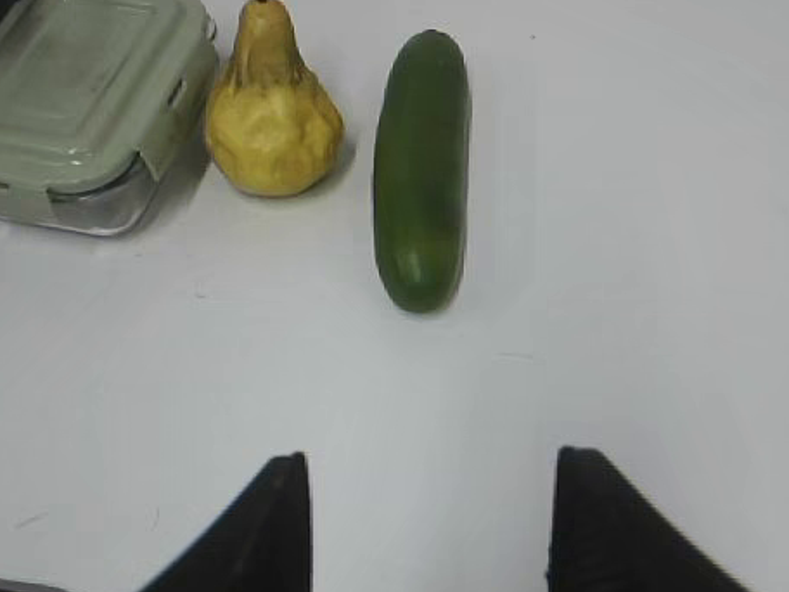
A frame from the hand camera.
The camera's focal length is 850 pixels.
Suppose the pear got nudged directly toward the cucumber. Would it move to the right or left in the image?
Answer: right
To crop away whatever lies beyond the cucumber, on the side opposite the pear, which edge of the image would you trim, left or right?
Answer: right
